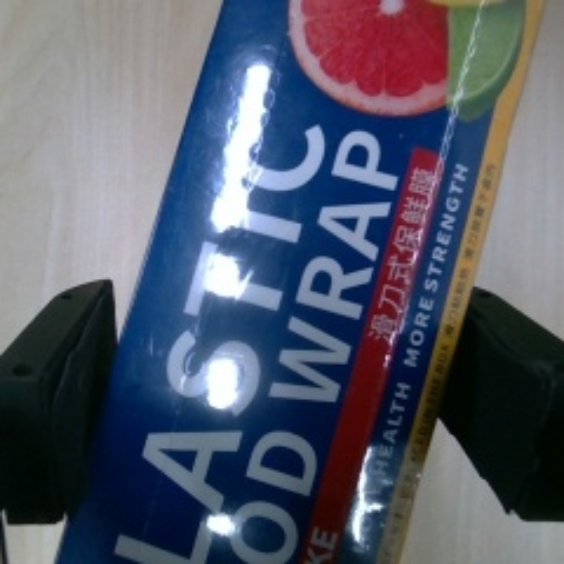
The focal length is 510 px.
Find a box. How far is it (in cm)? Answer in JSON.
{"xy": [294, 318], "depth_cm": 6.9}
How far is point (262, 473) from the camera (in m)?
0.069
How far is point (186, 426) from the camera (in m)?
0.071
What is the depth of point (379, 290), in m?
0.079
